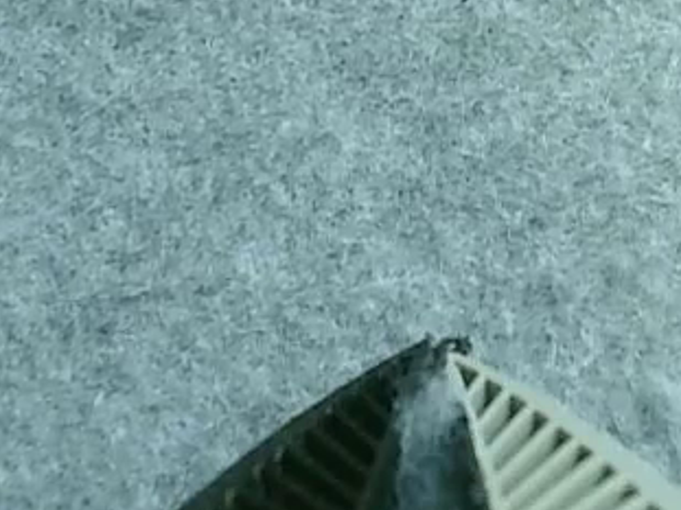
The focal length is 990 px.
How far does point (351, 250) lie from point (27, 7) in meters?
0.080

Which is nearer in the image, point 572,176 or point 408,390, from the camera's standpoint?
point 408,390

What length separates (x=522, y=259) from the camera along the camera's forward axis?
0.560 ft

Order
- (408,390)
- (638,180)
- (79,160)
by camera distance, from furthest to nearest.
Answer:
(79,160) > (638,180) > (408,390)

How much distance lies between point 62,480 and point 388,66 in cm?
9.2

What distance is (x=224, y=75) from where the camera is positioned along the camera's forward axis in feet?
0.618

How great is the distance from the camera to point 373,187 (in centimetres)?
17.9

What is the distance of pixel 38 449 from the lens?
0.597ft

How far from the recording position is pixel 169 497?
0.176 m

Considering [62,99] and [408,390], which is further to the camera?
[62,99]

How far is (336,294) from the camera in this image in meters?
0.176

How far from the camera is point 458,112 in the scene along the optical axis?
0.584 ft

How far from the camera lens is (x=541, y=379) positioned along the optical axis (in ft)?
0.544

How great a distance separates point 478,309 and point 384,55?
0.166ft

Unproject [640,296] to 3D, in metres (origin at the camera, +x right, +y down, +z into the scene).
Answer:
(0.051, 0.007, 0.165)

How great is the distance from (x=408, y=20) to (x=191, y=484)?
0.091 m

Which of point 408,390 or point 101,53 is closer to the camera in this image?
point 408,390

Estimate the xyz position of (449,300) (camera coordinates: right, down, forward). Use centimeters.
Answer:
(1.9, 0.8, 17.2)

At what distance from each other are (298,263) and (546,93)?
0.177ft

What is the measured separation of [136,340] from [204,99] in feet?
0.149

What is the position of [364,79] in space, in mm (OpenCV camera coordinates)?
(4, -32, 183)

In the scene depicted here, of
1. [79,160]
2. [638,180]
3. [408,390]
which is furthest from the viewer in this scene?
[79,160]

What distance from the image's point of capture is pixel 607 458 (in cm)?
10.4
